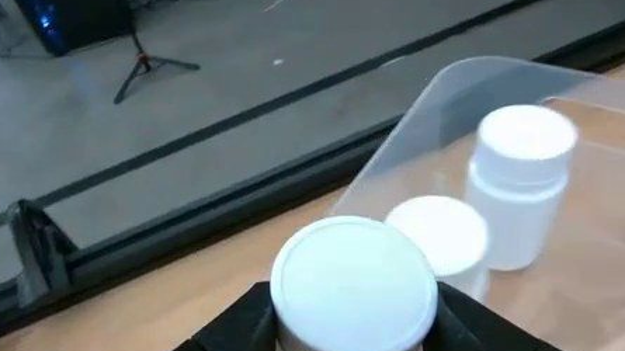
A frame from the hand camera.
Input: If this photo were rotated 180 degrees, which side would the white pill bottle near (518,170) be on, right or left?
[A] left
[B] right
Output: A
Input: Could the gripper sweep through the whole left half of the photo and hit the cap near (527,135)?
[A] yes
[B] no
Output: B
